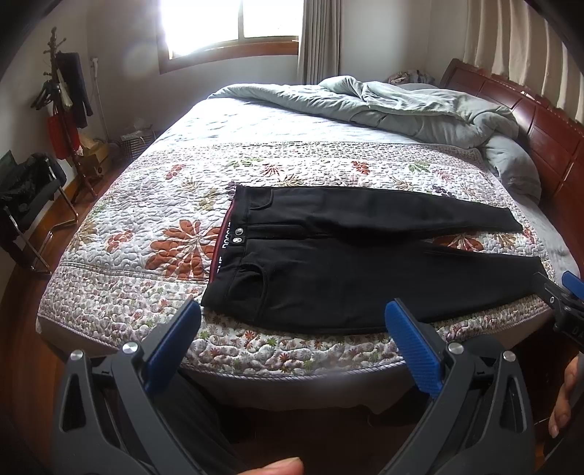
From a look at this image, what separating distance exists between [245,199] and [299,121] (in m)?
0.725

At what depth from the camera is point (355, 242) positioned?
16.54 inches

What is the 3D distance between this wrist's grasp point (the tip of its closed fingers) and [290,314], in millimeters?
206

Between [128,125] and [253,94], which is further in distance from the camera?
[128,125]

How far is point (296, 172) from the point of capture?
0.632 meters

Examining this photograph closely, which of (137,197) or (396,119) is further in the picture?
(396,119)

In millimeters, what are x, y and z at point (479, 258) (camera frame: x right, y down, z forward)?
(438, 44, 396)

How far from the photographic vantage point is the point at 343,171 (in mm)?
643

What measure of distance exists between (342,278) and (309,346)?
126mm

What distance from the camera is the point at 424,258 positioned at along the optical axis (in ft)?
1.313

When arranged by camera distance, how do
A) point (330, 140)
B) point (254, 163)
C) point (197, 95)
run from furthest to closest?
point (197, 95), point (330, 140), point (254, 163)

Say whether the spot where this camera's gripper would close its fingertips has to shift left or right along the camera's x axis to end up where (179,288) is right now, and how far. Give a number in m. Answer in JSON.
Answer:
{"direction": "left", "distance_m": 0.203}

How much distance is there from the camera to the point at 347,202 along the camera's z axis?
1.682 feet

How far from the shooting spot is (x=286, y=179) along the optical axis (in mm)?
600

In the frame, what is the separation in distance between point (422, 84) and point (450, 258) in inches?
68.01

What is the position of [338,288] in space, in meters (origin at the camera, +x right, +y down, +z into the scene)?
(0.073, 0.078, 0.355)

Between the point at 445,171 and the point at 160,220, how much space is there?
93.4cm

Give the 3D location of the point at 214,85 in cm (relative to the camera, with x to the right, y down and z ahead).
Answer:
(-77.1, -149.7, 169.5)

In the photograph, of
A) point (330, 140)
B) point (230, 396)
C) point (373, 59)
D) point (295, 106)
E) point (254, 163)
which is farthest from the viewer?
point (373, 59)

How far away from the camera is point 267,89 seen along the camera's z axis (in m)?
1.186

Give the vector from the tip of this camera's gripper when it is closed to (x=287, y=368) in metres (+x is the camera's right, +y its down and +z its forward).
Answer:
(-0.008, 0.148, 0.153)

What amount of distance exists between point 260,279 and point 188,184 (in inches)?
15.71

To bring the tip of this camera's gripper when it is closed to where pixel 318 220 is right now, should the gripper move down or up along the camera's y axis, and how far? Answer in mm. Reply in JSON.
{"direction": "up", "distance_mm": 73}

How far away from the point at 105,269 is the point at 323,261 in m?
0.469

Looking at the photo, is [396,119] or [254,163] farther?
[396,119]

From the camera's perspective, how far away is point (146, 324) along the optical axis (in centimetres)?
29.4

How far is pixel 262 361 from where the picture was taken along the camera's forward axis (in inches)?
11.24
